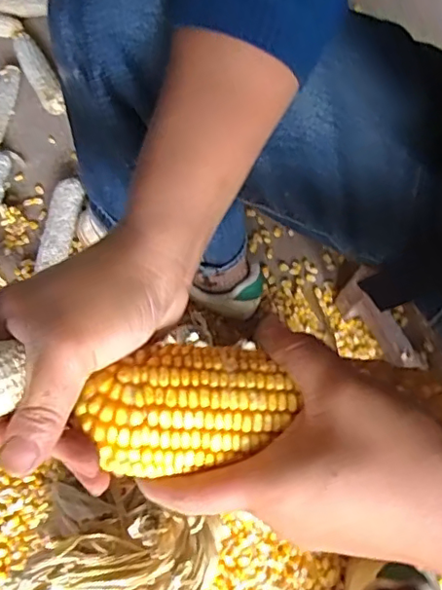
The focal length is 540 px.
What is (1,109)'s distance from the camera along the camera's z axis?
74.4cm

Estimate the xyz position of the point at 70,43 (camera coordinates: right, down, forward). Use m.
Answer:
(-0.096, -0.159, 0.324)

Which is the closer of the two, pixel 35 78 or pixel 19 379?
pixel 19 379

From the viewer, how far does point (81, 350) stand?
0.704ft

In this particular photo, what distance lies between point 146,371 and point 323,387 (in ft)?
0.248

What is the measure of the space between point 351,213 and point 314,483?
254mm

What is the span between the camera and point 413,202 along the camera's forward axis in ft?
1.333

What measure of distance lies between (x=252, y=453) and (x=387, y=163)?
9.92 inches

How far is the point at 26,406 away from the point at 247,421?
3.65 inches

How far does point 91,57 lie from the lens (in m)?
0.308

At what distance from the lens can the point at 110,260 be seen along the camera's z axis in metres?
0.234

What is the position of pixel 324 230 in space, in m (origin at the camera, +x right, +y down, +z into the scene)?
(0.081, -0.055, 0.454)

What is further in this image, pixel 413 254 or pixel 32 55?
pixel 32 55

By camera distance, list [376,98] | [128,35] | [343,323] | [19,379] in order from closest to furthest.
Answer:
[19,379] → [128,35] → [376,98] → [343,323]

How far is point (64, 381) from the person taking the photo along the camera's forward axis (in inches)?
8.42

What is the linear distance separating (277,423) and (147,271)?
0.281ft

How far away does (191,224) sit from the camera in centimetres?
25.2

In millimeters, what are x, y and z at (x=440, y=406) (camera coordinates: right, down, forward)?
(96, 48, 261)

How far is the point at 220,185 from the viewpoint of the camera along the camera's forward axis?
265 mm

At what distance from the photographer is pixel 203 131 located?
0.253 m

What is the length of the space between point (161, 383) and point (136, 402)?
0.014 metres

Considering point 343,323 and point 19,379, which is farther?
point 343,323

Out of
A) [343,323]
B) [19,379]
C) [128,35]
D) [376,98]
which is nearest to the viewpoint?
[19,379]
